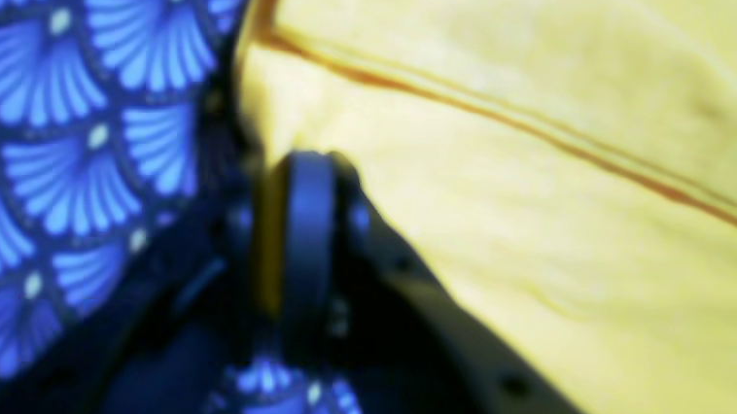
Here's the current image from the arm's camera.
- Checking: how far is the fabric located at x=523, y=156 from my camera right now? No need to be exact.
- Maybe 15cm.
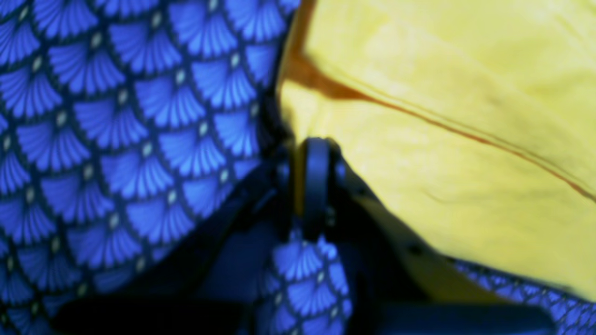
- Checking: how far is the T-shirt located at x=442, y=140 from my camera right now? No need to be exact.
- Maybe 15cm.
